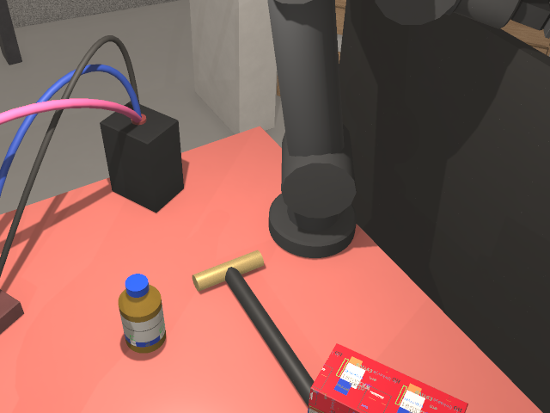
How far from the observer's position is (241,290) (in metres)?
0.97

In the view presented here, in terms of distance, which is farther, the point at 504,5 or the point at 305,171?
the point at 305,171

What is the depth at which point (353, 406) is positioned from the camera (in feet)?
2.08

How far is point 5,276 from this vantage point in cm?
100.8

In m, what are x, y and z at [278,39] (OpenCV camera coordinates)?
(0.005, -0.212, 0.841)

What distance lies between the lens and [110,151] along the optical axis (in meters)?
1.08

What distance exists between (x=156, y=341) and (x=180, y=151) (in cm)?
34.1

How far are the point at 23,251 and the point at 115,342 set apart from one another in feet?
0.80

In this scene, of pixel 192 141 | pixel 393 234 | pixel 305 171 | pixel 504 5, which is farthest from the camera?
pixel 192 141

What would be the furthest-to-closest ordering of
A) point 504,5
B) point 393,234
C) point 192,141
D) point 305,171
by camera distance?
1. point 192,141
2. point 393,234
3. point 305,171
4. point 504,5

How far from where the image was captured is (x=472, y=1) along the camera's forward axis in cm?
84.2

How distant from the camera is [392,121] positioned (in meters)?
1.26

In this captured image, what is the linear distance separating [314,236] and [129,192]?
0.33 metres

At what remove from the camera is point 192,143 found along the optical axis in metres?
2.35

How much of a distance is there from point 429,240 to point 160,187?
1.748 feet

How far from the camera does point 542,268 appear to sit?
1.05m

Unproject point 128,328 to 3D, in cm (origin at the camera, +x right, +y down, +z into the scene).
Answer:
(-19.7, 16.3, 88.3)

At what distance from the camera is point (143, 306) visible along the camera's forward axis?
0.86 m

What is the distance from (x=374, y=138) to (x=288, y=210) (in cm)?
34.2

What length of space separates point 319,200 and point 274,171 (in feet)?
0.80

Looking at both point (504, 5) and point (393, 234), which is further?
point (393, 234)

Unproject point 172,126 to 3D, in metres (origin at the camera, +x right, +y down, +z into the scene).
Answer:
(-0.165, -0.128, 1.058)
